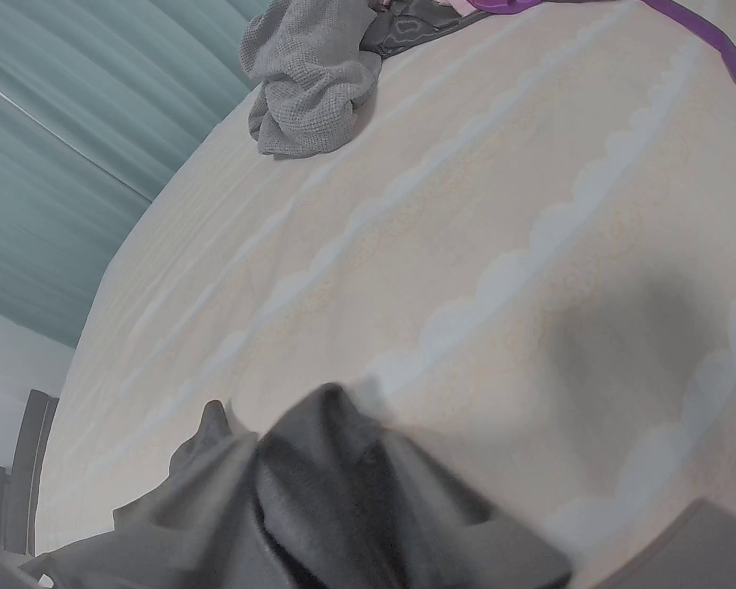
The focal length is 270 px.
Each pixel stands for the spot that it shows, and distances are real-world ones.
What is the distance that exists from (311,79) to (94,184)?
1609mm

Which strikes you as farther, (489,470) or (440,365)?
(440,365)

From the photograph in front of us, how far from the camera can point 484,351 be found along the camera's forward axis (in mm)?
92

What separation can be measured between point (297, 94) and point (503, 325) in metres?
0.216

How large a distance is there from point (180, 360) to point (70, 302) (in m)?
2.243

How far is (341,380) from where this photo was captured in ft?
0.363

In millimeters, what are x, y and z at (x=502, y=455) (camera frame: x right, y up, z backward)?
(43, -48, -75)

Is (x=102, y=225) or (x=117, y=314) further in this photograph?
(x=102, y=225)

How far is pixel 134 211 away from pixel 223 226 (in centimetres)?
146.2

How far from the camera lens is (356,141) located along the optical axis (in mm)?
196

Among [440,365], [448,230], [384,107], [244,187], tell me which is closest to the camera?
[440,365]

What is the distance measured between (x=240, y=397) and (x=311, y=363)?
0.164ft

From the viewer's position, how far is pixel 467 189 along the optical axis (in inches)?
4.96

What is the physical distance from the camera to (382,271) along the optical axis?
12.8 cm

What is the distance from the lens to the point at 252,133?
1.039ft

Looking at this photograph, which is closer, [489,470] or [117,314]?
[489,470]

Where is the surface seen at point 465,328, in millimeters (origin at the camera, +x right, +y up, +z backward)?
(35, -12, -99)

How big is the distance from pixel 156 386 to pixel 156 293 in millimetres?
156

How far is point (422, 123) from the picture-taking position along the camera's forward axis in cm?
16.8

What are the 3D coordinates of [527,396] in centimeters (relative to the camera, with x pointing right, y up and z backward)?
(5.1, -3.1, -7.9)

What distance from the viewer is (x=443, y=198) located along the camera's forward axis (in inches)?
5.13

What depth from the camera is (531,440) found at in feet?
0.238

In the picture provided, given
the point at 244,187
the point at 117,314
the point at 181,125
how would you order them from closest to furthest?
the point at 244,187 < the point at 117,314 < the point at 181,125
